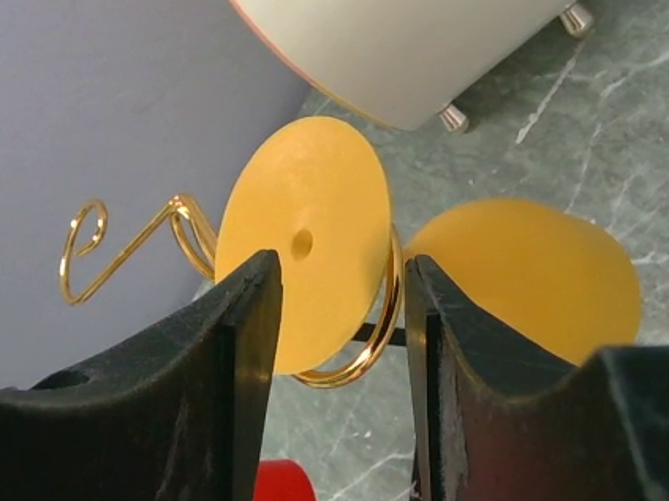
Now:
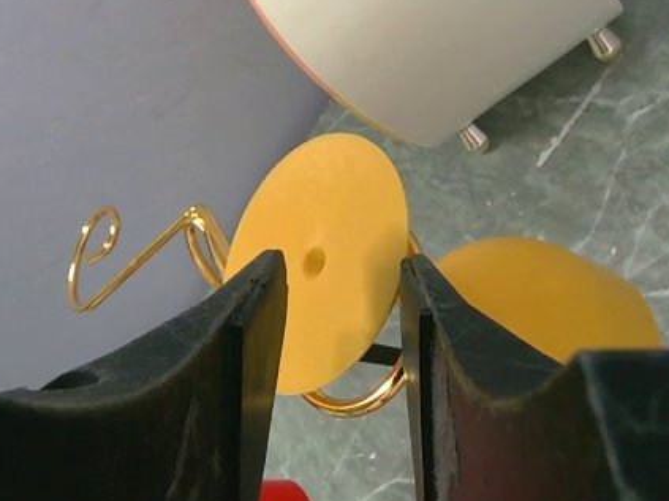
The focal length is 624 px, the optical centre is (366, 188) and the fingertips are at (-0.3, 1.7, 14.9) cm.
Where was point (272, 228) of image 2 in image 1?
[258, 213]
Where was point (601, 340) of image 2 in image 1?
[585, 305]
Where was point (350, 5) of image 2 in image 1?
out of view
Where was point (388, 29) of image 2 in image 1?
[362, 15]
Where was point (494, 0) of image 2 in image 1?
out of view
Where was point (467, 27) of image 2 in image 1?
[439, 9]
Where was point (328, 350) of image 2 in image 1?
[318, 330]
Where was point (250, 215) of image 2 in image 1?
[236, 201]
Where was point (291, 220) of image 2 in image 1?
[277, 204]
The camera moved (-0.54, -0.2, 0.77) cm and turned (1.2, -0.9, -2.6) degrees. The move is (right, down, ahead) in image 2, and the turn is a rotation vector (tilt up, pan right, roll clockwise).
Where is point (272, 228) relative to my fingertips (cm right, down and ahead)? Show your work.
Match in image 1: (258, 213)
Lens distortion: too large to triangulate
Estimated depth ~ 19.3 cm
Right of the camera = (x - centre x) * depth / focal length = (272 - 366) * 19.3 / 624 = -2.9 cm
Down from the camera = (y - centre y) * depth / focal length = (228 - 188) * 19.3 / 624 = 1.2 cm
From the fingertips = (right, down, depth) - fingertips = (-2.9, 1.2, 19.3) - (-0.3, 1.7, 14.9) = (-2.6, -0.5, 4.4) cm
Would closing now pinch that exact spot? no
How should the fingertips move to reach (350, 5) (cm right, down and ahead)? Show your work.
Match in image 1: out of view, so can't triangulate
Estimated depth ~ 36.2 cm
Right of the camera = (x - centre x) * depth / focal length = (350 - 366) * 36.2 / 624 = -0.9 cm
Down from the camera = (y - centre y) * depth / focal length = (5 - 188) * 36.2 / 624 = -10.6 cm
From the fingertips = (right, down, depth) - fingertips = (-0.9, -10.6, 36.2) - (-0.3, 1.7, 14.9) = (-0.6, -12.3, 21.3) cm
Would closing now pinch that exact spot? no
